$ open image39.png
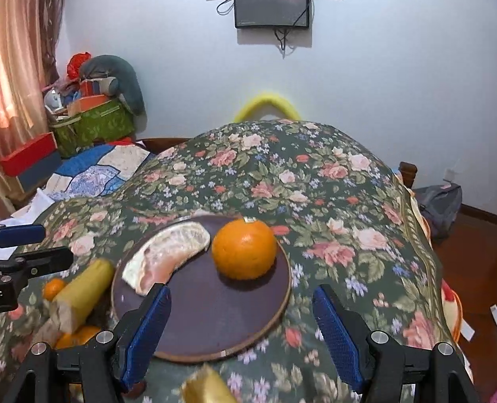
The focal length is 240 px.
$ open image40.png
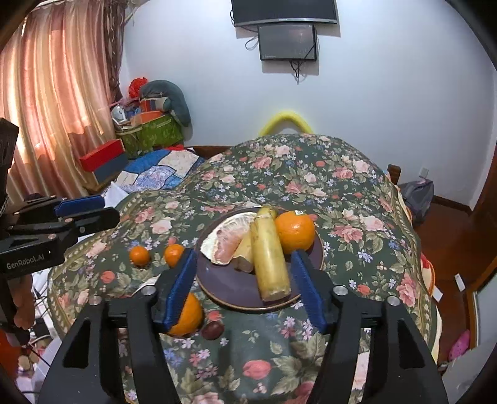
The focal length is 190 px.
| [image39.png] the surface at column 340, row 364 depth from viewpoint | 68 millimetres |
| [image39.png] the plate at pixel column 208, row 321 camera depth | 211 millimetres |
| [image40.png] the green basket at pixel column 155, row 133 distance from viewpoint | 1409 millimetres |
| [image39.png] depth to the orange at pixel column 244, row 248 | 226 millimetres |
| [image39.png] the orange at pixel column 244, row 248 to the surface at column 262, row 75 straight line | 1321 millimetres |
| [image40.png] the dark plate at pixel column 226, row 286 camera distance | 245 millimetres |
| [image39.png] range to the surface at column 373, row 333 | 70 millimetres |
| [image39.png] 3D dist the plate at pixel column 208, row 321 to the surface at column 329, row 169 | 421 millimetres |
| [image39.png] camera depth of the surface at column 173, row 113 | 1557 millimetres |
